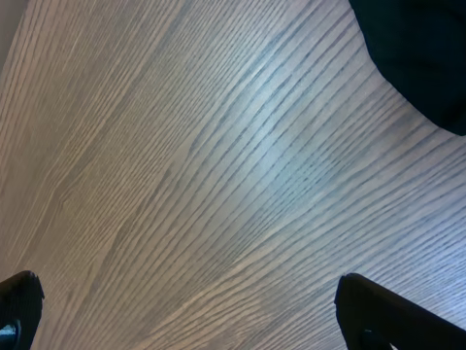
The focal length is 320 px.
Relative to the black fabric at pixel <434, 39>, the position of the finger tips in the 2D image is lower.
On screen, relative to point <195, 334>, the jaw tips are higher.
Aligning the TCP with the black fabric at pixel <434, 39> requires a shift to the right.
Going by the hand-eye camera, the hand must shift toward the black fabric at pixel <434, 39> up.
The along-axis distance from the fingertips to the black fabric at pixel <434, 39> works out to 165 mm.
